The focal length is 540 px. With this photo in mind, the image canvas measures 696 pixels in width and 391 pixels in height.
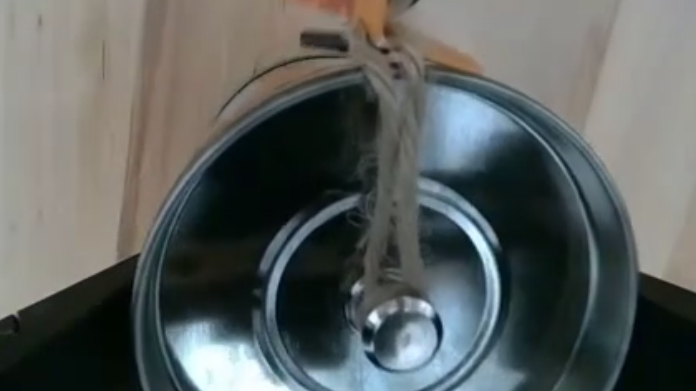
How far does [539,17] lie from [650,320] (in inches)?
4.37

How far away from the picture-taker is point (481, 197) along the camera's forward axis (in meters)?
0.08

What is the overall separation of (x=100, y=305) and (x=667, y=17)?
7.20 inches

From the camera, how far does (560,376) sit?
90mm

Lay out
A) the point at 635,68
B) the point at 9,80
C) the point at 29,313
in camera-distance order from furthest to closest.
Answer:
the point at 635,68
the point at 9,80
the point at 29,313

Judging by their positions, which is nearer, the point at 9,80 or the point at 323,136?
the point at 323,136

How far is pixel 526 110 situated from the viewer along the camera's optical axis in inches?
3.00

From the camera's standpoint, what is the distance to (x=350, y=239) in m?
0.08

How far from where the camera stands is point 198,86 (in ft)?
0.49

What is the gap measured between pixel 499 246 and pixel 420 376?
0.02 m

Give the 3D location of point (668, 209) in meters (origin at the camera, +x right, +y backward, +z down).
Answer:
(0.111, -0.191, 0.005)

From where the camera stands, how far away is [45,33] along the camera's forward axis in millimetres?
139

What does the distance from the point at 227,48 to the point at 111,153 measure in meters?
0.04

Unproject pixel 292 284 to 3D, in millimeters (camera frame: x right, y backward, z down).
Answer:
(-8, -79, 13)

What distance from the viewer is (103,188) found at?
0.15 metres

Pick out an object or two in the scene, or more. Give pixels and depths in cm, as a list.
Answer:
- squat silver holder (388, 294): 7.7 cm

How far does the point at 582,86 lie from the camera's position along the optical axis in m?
0.17

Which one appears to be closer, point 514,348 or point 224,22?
point 514,348
